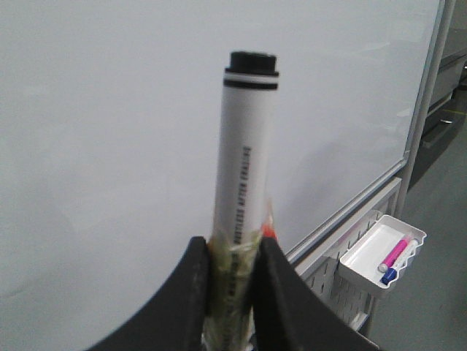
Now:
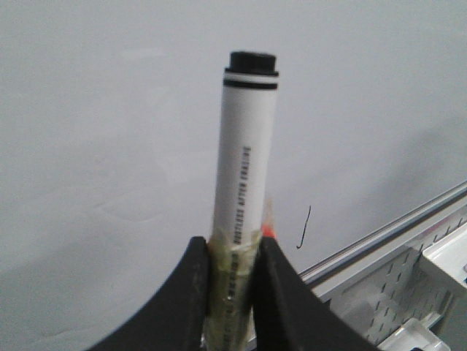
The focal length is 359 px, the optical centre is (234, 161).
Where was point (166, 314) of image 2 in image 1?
on the gripper
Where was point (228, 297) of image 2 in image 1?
moved
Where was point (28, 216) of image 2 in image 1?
out of view
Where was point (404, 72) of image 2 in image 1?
[297, 92]
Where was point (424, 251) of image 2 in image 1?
[341, 258]
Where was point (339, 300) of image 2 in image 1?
hidden
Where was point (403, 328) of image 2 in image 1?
hidden
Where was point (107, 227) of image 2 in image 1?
out of view
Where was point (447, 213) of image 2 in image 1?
[356, 219]
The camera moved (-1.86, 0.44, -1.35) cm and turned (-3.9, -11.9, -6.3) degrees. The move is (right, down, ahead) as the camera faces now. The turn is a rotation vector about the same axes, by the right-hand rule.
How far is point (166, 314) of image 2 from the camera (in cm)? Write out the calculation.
Same point in image 1: it moves with the camera, so can't triangulate
Estimated depth: about 7.2 cm
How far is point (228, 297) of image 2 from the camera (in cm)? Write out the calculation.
Same point in image 1: it moved, so can't triangulate
Estimated depth: about 10.3 cm
